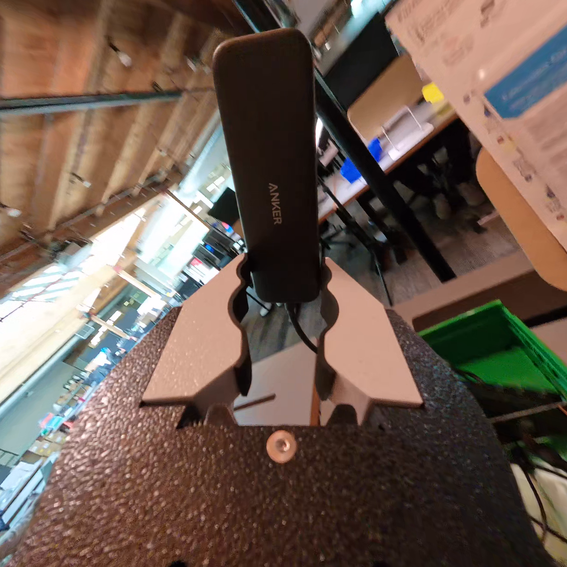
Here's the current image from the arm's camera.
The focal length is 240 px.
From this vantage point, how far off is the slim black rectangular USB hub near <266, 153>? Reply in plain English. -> 10.2 cm.
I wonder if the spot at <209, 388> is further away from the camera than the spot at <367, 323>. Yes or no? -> No
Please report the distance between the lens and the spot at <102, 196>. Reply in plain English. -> 495.1 cm.
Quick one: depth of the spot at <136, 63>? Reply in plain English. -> Roughly 339.9 cm.
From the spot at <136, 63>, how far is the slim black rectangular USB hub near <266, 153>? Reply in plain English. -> Straight line: 498.0 cm.
